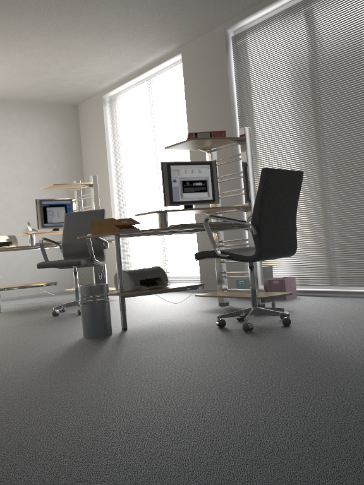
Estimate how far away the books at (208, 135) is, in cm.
490.6
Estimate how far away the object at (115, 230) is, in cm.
436.5
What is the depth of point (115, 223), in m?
4.335
